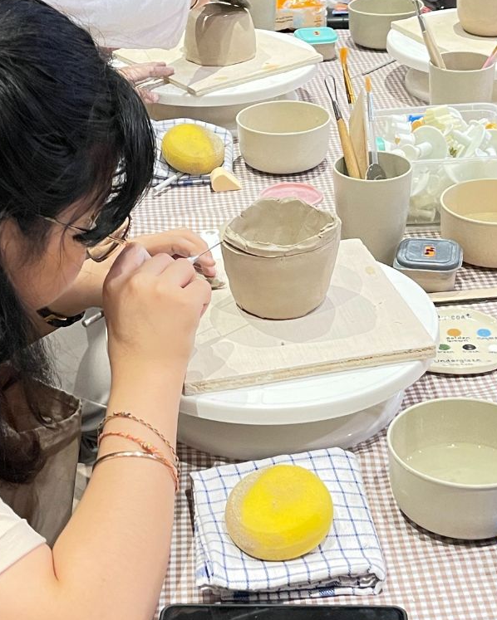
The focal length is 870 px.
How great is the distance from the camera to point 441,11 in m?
1.74

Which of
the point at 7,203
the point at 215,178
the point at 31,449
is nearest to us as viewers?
the point at 7,203

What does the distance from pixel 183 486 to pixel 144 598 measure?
0.55 feet

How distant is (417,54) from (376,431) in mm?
912

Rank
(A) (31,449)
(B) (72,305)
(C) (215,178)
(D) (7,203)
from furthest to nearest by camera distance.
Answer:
(C) (215,178) → (B) (72,305) → (A) (31,449) → (D) (7,203)

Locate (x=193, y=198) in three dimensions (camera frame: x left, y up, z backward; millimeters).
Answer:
(85, 170, -1329)

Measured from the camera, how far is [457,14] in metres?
1.70

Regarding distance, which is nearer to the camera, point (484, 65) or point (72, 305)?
point (72, 305)

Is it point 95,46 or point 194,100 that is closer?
point 95,46

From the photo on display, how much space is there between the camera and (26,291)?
28.8 inches

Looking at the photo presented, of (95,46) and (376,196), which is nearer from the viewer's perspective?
(95,46)

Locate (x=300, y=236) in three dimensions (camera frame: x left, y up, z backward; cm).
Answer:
(-6, 8, -96)

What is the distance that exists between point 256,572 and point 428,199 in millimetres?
665

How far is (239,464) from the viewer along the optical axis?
0.81 metres

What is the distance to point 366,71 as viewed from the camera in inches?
67.5

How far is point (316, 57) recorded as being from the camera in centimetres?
157

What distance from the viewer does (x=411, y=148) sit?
3.96 feet

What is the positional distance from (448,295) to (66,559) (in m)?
0.60

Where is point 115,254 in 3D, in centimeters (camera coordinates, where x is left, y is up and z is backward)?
(16, 7, -106)

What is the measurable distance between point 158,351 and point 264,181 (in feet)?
2.07

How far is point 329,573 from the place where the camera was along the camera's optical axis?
70 cm

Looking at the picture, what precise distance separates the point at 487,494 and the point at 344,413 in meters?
0.16

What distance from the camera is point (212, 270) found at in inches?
38.6
